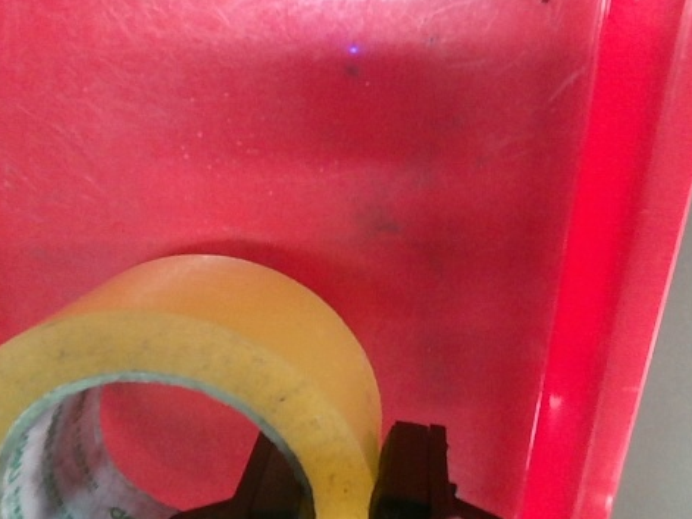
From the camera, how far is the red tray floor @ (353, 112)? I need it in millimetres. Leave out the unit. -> 177
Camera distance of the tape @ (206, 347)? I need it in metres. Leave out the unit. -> 0.12
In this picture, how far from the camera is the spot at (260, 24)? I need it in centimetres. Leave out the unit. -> 17
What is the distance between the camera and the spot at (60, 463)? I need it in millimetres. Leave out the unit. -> 161
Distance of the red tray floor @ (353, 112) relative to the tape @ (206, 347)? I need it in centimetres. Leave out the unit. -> 9
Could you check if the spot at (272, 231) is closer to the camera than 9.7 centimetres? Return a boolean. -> False
